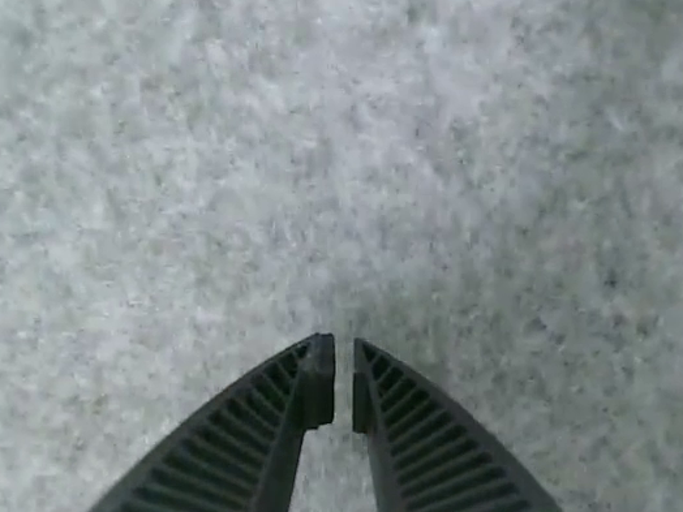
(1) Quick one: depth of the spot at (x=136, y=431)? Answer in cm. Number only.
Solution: 14.4
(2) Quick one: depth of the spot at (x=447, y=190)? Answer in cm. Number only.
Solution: 14.2
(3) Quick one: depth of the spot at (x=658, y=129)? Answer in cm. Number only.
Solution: 13.7
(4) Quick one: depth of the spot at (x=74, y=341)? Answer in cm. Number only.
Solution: 14.8
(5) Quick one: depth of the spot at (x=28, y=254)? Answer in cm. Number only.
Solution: 15.2
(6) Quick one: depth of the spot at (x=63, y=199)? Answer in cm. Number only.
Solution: 15.3
